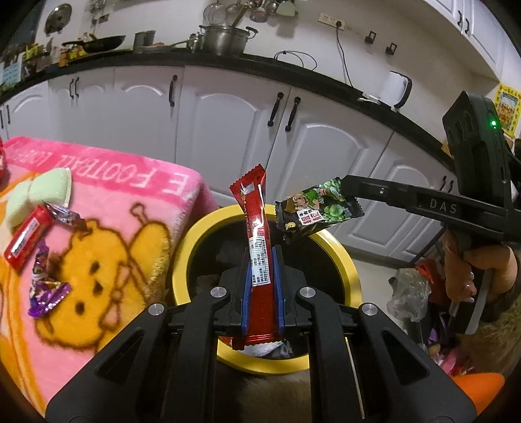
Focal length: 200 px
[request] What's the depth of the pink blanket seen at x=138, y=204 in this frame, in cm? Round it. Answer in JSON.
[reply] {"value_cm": 22}
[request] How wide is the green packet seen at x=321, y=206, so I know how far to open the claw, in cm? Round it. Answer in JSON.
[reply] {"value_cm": 4}
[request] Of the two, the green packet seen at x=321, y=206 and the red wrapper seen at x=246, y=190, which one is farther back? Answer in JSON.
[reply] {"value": "green packet"}
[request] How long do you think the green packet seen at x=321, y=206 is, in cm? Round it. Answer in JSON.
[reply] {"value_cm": 7}
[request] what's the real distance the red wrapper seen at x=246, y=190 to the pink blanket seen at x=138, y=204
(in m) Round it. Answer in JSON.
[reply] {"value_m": 0.17}
